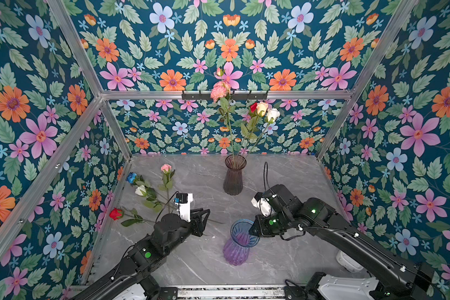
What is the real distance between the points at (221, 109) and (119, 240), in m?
0.731
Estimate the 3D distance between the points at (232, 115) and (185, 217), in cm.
63.9
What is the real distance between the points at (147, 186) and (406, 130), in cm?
110.8
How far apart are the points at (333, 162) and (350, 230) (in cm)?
80.0
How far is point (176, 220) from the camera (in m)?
0.547
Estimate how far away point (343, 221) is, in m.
0.468
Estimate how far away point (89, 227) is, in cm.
90.1
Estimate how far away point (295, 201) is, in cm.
54.5
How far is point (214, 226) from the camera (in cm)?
94.3
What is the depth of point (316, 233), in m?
0.481
